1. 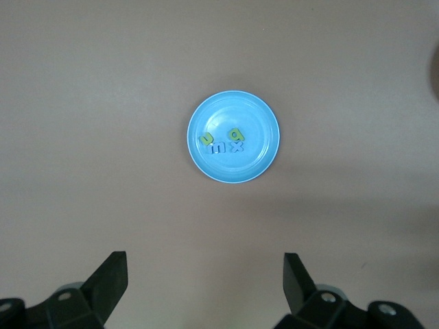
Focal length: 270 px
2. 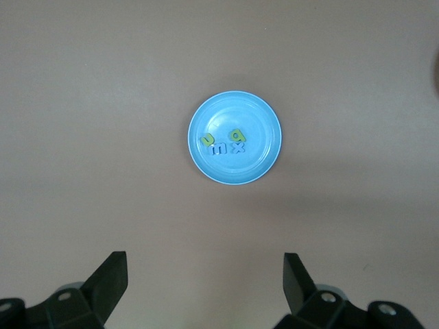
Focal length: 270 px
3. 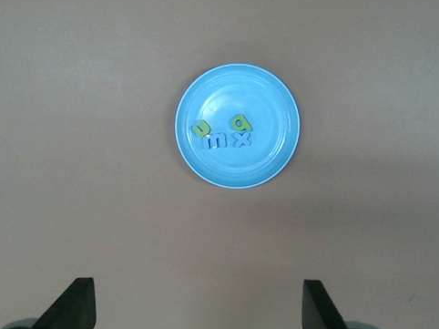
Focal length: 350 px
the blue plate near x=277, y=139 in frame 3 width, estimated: 19.9 centimeters.
